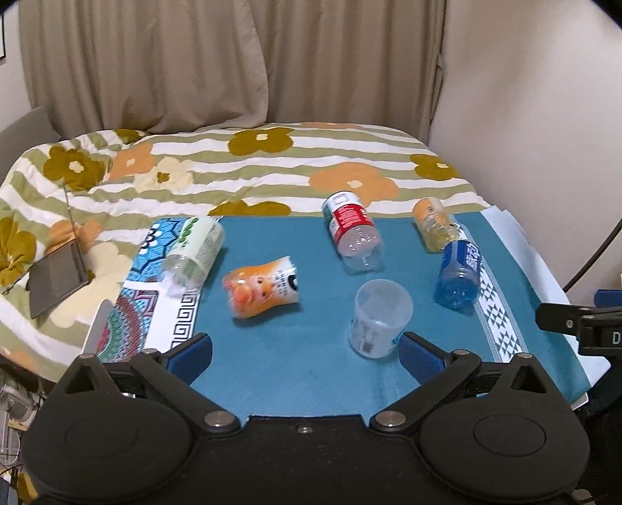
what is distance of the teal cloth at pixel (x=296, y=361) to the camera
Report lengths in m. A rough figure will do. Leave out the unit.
0.32
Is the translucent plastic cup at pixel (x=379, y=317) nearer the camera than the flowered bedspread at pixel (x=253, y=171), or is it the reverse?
translucent plastic cup
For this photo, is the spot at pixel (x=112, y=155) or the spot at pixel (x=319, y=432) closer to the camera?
spot at pixel (x=319, y=432)
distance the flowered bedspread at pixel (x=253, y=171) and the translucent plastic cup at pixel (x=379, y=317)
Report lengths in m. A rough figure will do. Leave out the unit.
0.80
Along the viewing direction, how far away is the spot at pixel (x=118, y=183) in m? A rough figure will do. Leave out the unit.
0.92
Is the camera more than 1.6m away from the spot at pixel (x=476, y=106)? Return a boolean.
False
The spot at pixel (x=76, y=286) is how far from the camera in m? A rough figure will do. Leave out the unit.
0.58
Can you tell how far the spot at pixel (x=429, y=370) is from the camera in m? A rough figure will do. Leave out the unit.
0.11
